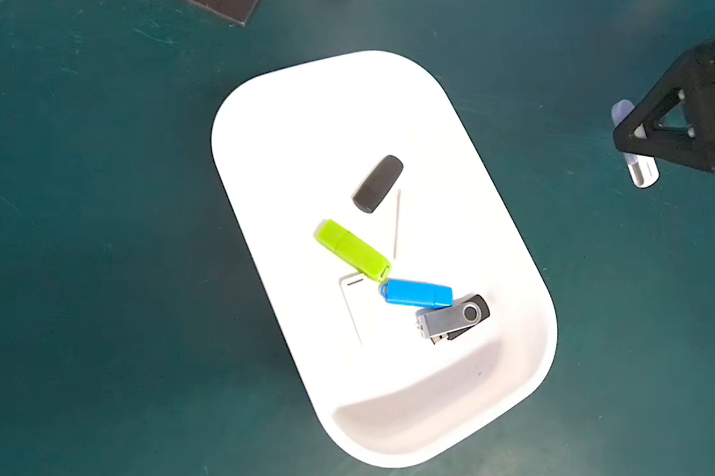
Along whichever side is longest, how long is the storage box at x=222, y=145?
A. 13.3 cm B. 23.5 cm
B

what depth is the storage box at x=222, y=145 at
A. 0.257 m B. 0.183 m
A

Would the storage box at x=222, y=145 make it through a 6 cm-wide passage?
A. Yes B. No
B

